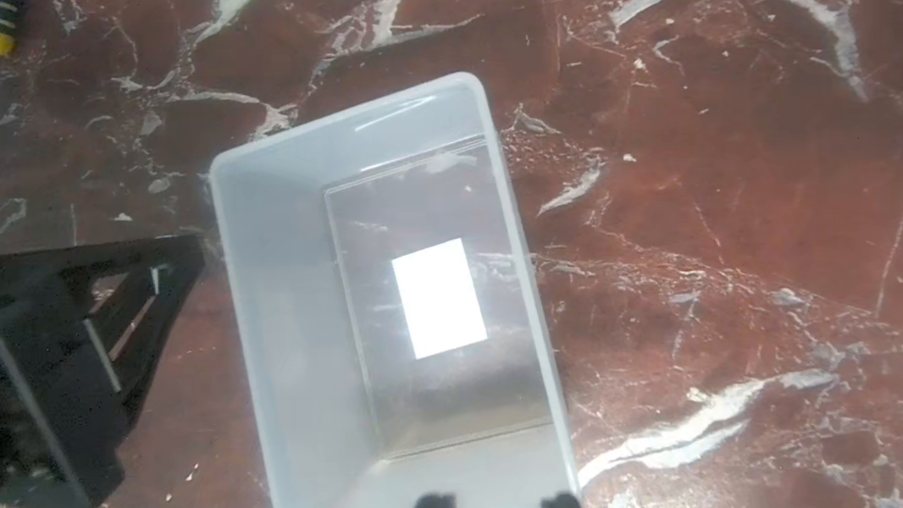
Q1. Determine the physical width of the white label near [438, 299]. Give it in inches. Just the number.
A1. 1.4

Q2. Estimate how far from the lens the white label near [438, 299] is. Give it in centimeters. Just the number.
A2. 27.1

